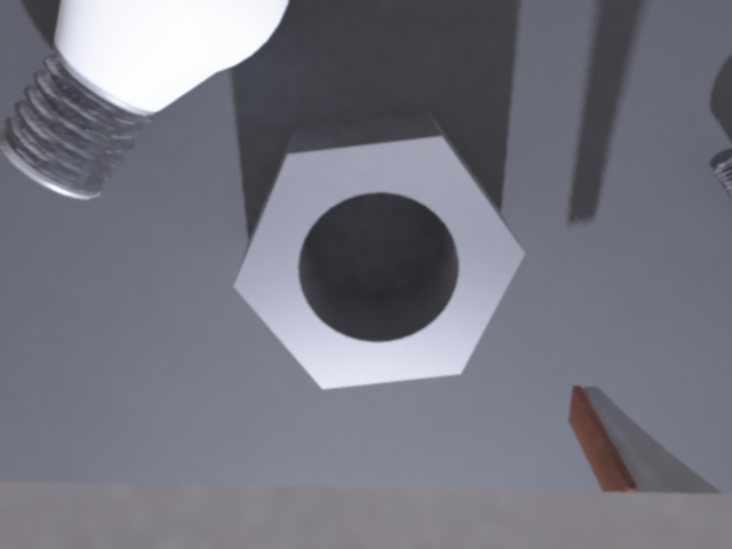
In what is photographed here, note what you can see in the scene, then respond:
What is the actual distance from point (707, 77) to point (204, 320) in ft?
0.314

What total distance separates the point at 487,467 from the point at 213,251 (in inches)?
2.69

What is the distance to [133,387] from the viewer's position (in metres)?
0.154

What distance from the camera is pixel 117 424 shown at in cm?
15.7

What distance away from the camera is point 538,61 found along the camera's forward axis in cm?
13.4

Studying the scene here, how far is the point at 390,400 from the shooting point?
6.16 inches

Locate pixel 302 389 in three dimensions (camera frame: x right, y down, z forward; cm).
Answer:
(-1.2, 2.2, 15.5)

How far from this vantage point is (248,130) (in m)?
0.137

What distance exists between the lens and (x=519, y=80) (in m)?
0.135

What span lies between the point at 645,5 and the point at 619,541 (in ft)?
0.316

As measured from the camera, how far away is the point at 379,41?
0.434 ft

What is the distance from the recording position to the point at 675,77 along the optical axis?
0.445 ft

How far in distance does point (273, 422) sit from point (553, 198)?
2.62 inches

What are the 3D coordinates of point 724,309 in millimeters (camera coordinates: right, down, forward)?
(66, 6, 151)
